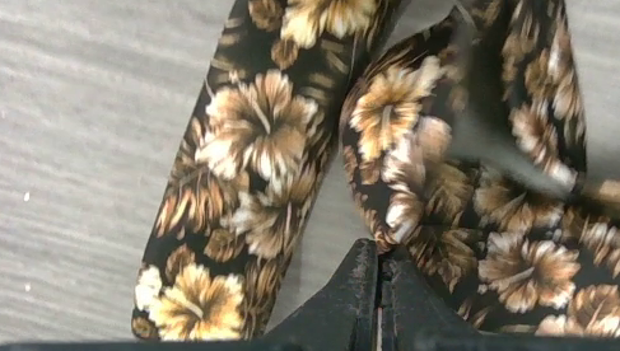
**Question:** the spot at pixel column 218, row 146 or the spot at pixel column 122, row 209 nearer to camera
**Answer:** The spot at pixel column 218, row 146 is closer to the camera.

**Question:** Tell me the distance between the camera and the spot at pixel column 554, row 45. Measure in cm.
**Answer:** Maybe 14.3 cm.

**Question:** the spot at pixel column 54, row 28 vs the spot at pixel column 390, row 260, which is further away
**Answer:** The farther one is the spot at pixel column 54, row 28.

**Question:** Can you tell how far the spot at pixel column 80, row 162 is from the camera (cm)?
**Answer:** The spot at pixel column 80, row 162 sits about 18.3 cm away.

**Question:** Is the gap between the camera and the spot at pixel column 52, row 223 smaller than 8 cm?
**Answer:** no

